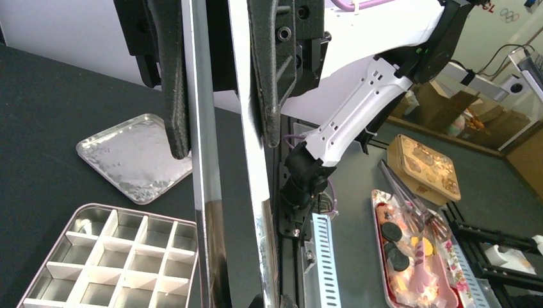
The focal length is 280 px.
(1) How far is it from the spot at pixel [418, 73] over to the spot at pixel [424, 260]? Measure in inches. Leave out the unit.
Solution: 14.9
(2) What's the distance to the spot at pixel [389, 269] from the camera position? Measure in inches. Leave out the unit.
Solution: 21.4
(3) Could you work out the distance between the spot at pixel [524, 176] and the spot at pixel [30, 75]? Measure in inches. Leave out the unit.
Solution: 157.8
